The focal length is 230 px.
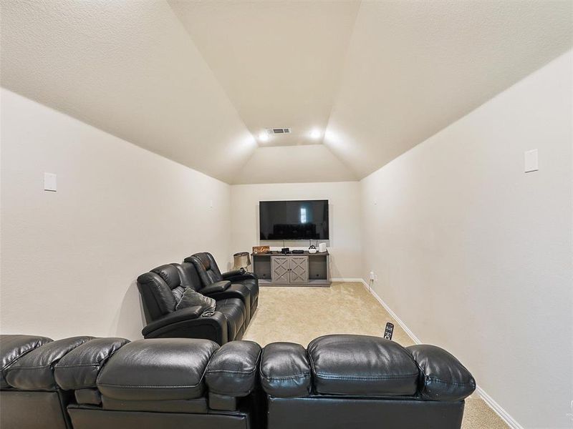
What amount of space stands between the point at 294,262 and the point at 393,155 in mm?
3087

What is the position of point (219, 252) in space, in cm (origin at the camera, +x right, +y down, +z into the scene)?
(-148, 83, 501)

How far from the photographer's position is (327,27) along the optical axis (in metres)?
1.83

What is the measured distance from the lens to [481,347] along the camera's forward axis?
182 cm

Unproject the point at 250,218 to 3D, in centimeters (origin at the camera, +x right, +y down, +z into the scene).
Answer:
(-93, 10, 586)

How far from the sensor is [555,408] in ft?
4.35

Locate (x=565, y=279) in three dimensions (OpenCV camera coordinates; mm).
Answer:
(1550, 364, 1263)

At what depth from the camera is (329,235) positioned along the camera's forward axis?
5656mm

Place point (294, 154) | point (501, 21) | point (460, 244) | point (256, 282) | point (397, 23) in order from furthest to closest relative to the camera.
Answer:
1. point (294, 154)
2. point (256, 282)
3. point (460, 244)
4. point (397, 23)
5. point (501, 21)

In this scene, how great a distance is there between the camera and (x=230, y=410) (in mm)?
818

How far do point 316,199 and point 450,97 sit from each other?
13.0 ft

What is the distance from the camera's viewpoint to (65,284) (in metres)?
1.75

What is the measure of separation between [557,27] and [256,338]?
357 centimetres

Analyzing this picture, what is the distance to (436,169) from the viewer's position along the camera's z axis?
2375mm

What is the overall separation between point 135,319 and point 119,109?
214 cm

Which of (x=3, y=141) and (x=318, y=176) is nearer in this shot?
(x=3, y=141)

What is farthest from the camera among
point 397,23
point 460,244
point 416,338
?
point 416,338

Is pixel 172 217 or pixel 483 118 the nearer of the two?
pixel 483 118

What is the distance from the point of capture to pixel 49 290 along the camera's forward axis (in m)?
1.64

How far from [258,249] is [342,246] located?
6.77 ft

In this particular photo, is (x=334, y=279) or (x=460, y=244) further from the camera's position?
(x=334, y=279)

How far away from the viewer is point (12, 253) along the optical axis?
4.72ft

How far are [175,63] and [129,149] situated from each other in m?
1.06
